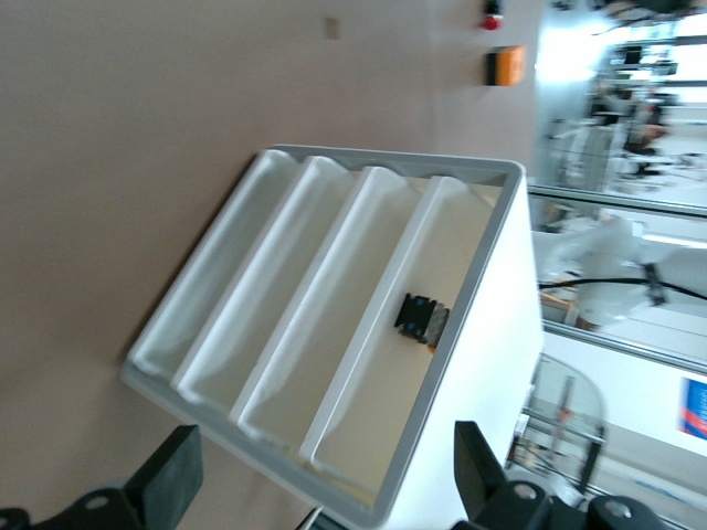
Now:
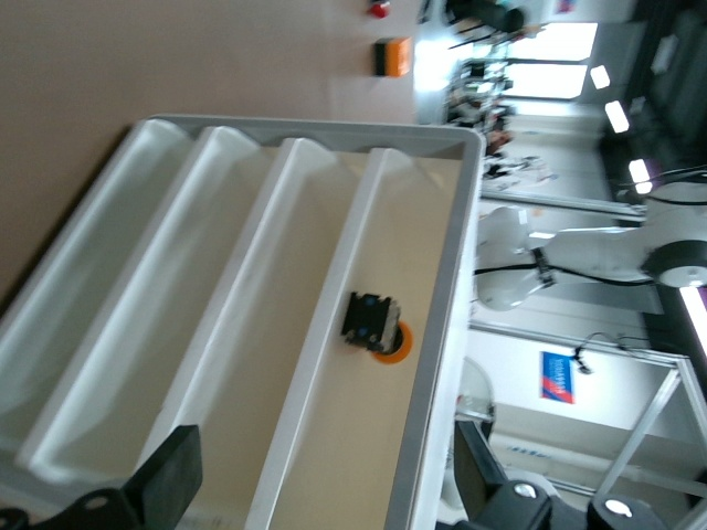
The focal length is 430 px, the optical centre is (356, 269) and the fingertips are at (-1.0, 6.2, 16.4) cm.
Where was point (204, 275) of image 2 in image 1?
[299, 271]
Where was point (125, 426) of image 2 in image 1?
[235, 375]
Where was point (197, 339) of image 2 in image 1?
[283, 319]
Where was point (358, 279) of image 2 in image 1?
[412, 283]
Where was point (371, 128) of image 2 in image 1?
[434, 159]
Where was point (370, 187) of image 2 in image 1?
[425, 209]
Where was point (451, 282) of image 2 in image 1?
[470, 297]
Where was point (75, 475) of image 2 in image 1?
[202, 400]
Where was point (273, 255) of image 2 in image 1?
[349, 259]
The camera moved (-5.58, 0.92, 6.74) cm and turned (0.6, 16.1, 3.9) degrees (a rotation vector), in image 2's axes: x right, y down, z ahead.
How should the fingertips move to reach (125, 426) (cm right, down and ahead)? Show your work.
In image 1: (235, 375)
Lens distortion: small, but the parallax is too slight for a reliable depth
Depth ≈ 26.7 cm
Right of the camera ≈ -14.6 cm
Down from the camera ≈ 9.9 cm
Offset = (right, down, depth) - fingertips = (-14.6, 9.9, 26.7) - (-1.0, 6.2, 16.4) = (-13.6, 3.7, 10.3) cm
Between the fingers? no
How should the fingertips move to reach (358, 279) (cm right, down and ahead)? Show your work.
In image 1: (412, 283)
Lens distortion: small
Without the rotation = (412, 283) rotated by (-0.6, -16.1, -3.9) degrees = (291, 288)
Shift in x = 291 - 358 = -67 px
Pixels from centre = 291 - 356 = -65 px
Depth = (focal length · move right - pixels from centre · move ahead) / shift = (430 · (-5.58) - (-65) · 6.74) / (-67) = (-2399.4 - (-438.1)) / (-67) = -1961.3 / (-67) = 29.3 cm
Right of the camera = (x - centre x) · depth / focal length = (358 - 356) · 29.3 / 430 = 0.1 cm
Down from the camera = (y - centre y) · depth / focal length = (279 - 269) · 29.3 / 430 = 0.7 cm
Offset = (right, down, depth) - fingertips = (0.1, 0.7, 29.3) - (-1.0, 6.2, 16.4) = (1.1, -5.5, 12.9) cm
Between the fingers? no
